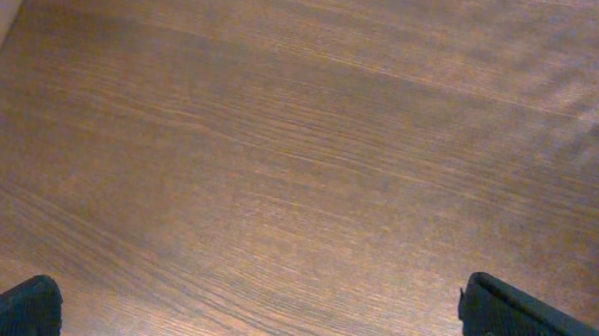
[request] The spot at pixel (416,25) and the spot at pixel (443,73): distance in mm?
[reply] A string stretched from the spot at pixel (416,25) to the spot at pixel (443,73) would measure 60 millimeters.
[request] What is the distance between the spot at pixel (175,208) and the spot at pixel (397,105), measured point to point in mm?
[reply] The segment joining the spot at pixel (175,208) and the spot at pixel (397,105) has a length of 243 millimeters.
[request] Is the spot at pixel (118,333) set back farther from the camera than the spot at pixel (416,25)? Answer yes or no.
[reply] No.
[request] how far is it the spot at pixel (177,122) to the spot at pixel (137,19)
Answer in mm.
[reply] The estimated distance from the spot at pixel (137,19) to the spot at pixel (177,122) is 140 millimeters.
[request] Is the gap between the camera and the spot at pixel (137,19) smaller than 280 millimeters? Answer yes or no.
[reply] No.
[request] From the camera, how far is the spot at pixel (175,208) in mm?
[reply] The depth of the spot at pixel (175,208) is 374 millimeters.
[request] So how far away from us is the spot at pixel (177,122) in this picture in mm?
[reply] The distance between the lens and the spot at pixel (177,122) is 395 millimeters.
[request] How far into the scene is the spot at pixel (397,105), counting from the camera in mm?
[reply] The spot at pixel (397,105) is at a depth of 389 millimeters.
